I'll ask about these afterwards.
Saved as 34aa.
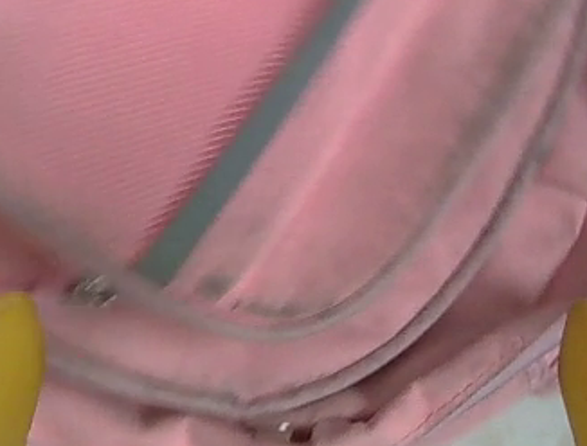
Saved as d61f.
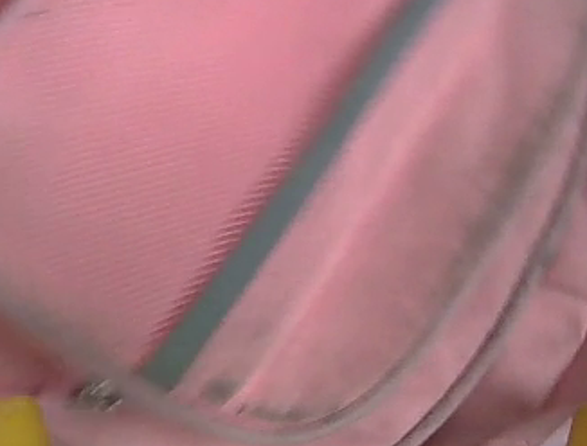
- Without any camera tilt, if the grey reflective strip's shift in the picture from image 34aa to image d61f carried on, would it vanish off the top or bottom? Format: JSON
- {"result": "bottom"}
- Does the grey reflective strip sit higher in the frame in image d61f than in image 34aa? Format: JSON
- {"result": "no"}
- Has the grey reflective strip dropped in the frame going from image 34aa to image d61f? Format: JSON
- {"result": "yes"}
